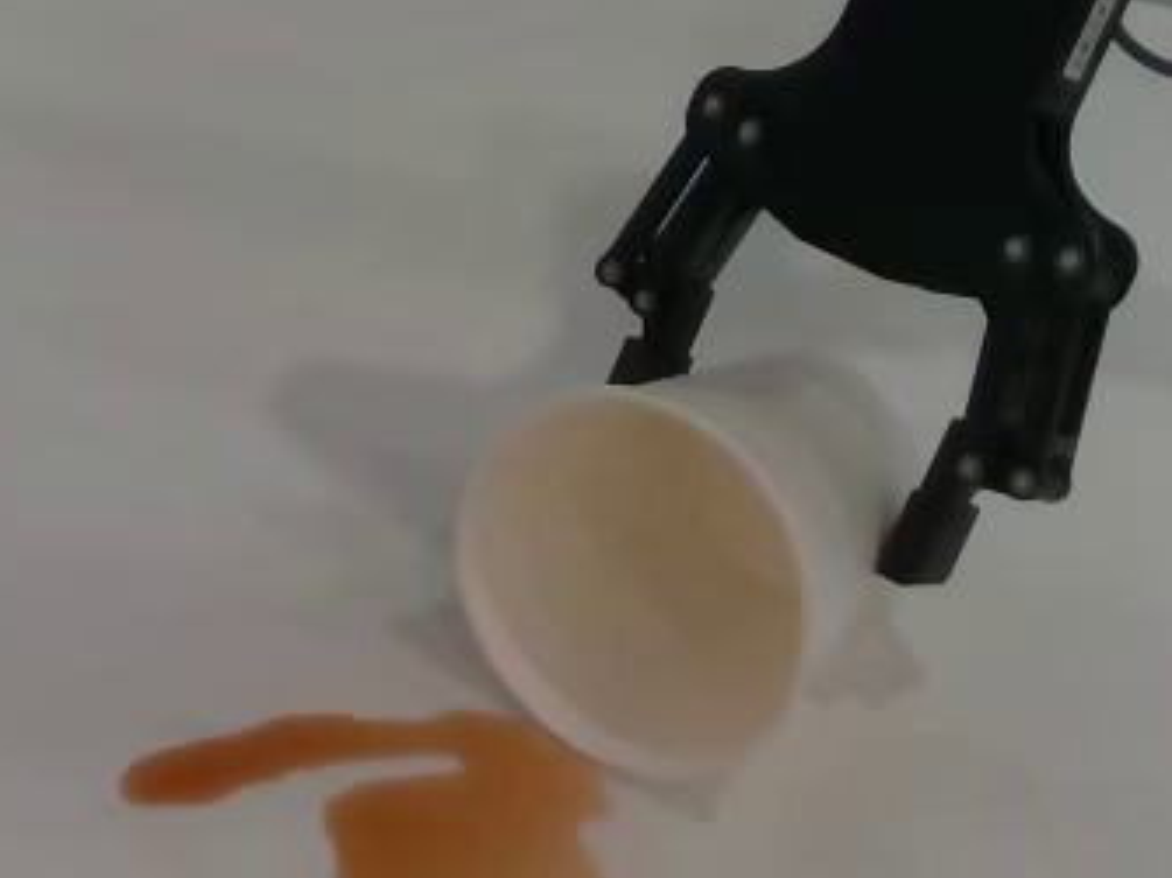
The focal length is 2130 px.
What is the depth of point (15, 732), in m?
0.386
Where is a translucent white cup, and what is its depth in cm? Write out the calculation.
Position in the image: (669, 543)
Opposite edges: (469, 619), (879, 543)
Span in pixels = sqrt((879 - 469)**2 + (619 - 543)**2) = 417 px
True span ~ 8.0 cm
Depth = focal length * true span / span in pixels = 2130 * 8.0 / 417 = 40.9 cm
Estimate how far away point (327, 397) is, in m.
0.507
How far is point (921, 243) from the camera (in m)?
0.390
